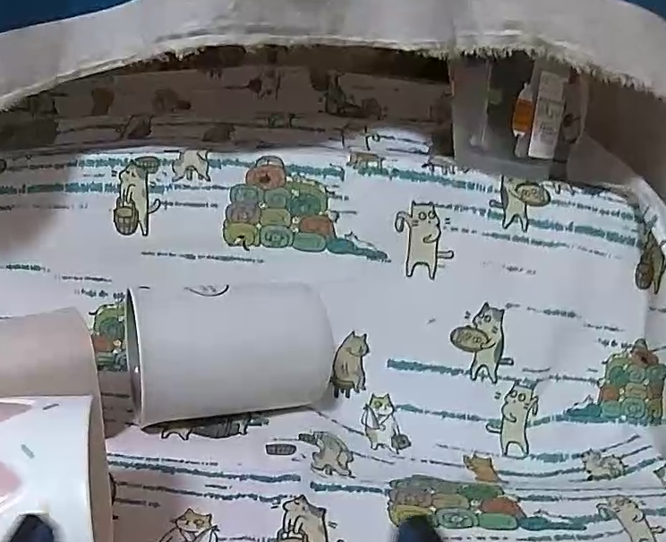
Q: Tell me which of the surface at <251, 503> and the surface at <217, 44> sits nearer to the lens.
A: The surface at <251, 503>
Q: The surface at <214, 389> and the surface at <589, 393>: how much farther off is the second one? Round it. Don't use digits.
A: Four inches
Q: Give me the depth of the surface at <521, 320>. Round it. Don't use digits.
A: Fourteen inches
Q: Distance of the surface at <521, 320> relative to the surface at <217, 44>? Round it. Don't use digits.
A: Ten inches
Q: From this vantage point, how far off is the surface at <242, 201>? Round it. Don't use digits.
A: Fourteen inches
